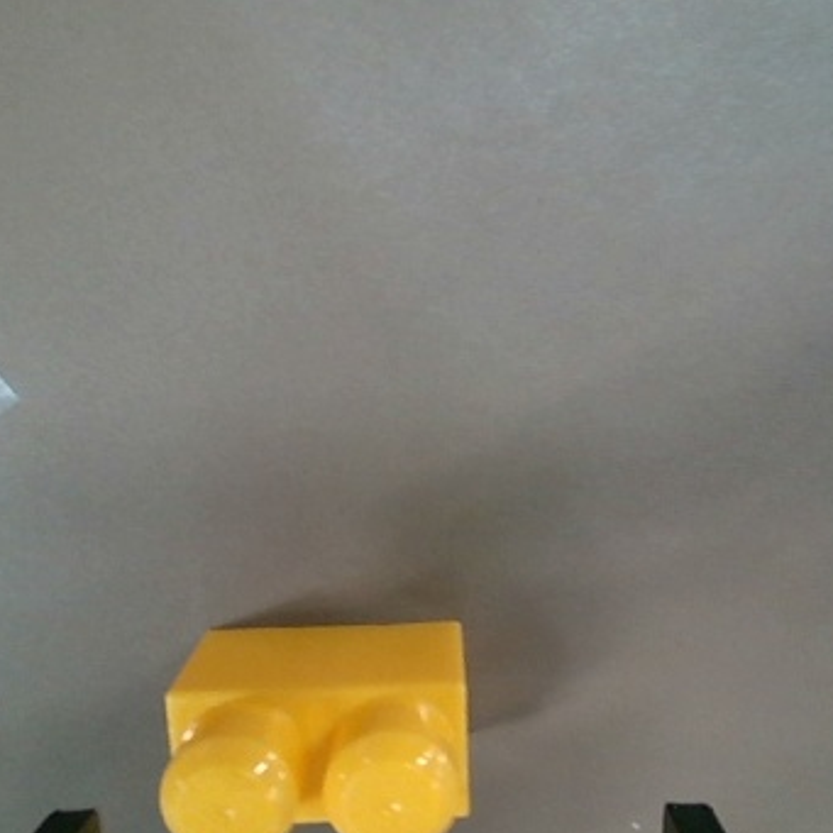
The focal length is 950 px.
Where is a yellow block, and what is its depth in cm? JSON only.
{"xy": [333, 726], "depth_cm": 19.8}
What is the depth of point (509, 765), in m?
0.24
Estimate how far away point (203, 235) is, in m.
0.21
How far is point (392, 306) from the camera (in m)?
0.22
